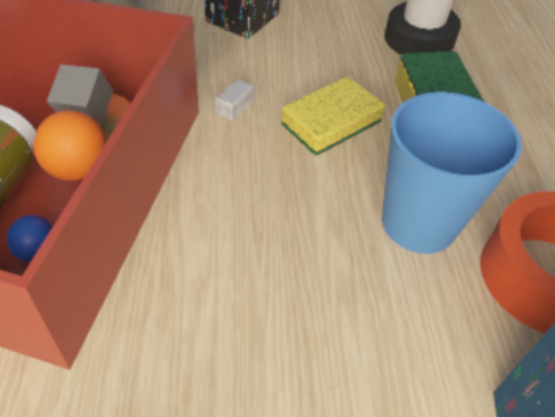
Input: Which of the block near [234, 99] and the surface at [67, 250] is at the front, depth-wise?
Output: The surface at [67, 250] is in front.
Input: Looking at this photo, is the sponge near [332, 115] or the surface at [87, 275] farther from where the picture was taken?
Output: The sponge near [332, 115] is deeper.
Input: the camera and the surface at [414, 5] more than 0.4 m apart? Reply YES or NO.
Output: YES
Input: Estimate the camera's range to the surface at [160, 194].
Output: Close to 0.523 m.
